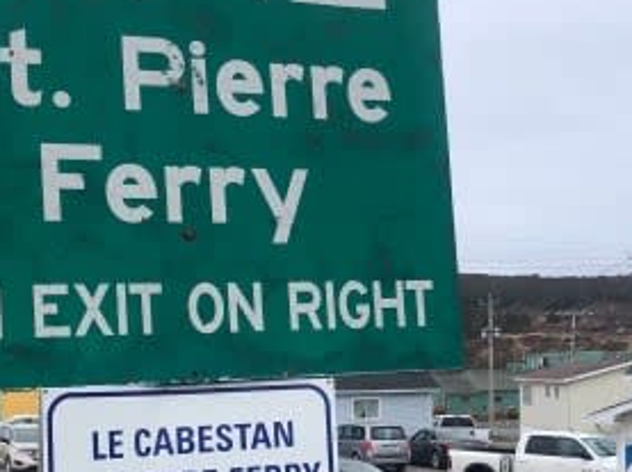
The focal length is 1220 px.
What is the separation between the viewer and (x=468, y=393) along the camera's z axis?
7847cm

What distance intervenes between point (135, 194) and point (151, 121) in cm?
14

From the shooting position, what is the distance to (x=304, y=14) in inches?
99.8

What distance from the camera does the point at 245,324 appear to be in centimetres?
238

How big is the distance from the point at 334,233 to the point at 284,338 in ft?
0.80

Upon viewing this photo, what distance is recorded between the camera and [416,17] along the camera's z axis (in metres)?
2.61

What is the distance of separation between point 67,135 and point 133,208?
0.58 feet

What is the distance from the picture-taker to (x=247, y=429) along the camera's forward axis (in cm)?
229

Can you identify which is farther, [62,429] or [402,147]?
[402,147]

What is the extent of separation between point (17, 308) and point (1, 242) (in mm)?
122

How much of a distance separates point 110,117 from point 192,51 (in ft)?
0.72

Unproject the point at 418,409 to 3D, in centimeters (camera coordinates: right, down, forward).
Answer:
(470, 795, 5536)

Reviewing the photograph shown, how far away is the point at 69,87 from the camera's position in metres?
2.33

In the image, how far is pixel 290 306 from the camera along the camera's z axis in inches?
95.3

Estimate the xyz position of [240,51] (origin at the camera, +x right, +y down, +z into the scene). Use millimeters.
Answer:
(-146, -362, 2473)

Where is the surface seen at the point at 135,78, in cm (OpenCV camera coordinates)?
(-34, -29, 238)

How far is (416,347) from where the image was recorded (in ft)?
8.19

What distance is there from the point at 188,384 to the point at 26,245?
385 millimetres

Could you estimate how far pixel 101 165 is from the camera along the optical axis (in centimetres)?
233
